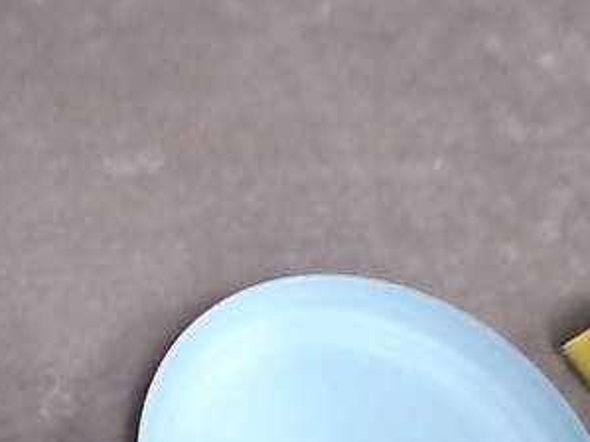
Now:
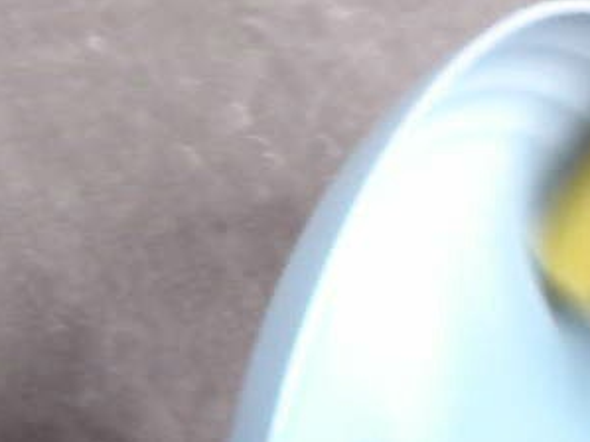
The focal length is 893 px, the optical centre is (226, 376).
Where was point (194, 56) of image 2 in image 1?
[516, 184]
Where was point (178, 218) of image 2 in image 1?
[500, 294]
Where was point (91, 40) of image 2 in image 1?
[438, 162]
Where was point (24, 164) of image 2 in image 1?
[386, 238]
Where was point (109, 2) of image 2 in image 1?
[452, 139]
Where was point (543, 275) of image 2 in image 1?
out of view
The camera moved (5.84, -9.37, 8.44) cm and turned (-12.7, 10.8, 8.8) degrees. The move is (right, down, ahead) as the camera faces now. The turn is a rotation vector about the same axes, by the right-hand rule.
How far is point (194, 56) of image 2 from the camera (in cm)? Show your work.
Same point in image 1: (516, 184)
Lens distortion: small
With the camera's turn undone = (516, 184) rotated by (12.7, -10.8, -8.8) degrees = (305, -56)
Parallax in y = -56 - 56 = -112 px
Pixels from centre = -56 - 376 = -432 px
Depth = (focal length * move down - pixels from centre * move ahead) / parallax = (893 * (-9.37) - (-432) * 8.44) / (-112) = (-8367.41 - (-3646.08)) / (-112) = -4721.33 / (-112) = 42.2 cm
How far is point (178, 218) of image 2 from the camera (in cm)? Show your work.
Same point in image 1: (500, 294)
Lens distortion: small
With the camera's turn undone = (500, 294) rotated by (12.7, -10.8, -8.8) degrees = (302, 65)
Parallax in y = 65 - 218 = -153 px
Pixels from centre = 65 - 376 = -311 px
Depth = (focal length * move down - pixels from centre * move ahead) / parallax = (893 * (-9.37) - (-311) * 8.44) / (-153) = (-8367.41 - (-2624.84)) / (-153) = -5742.57 / (-153) = 37.5 cm
